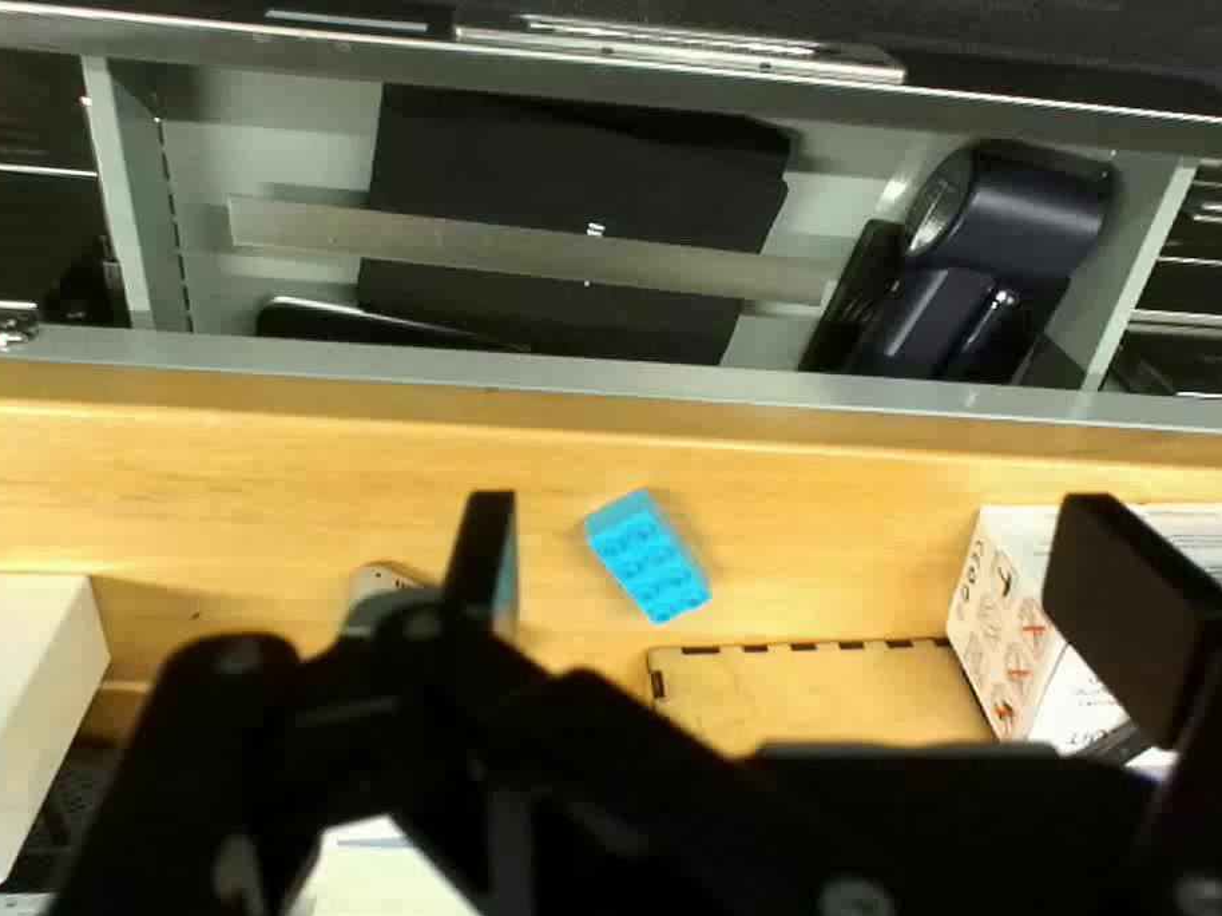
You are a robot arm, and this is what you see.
the light-blue studded block located at [638, 546] width (real) ... 1.6 in.
the light-blue studded block located at [638, 546] distance from lens ... 19.8 in.
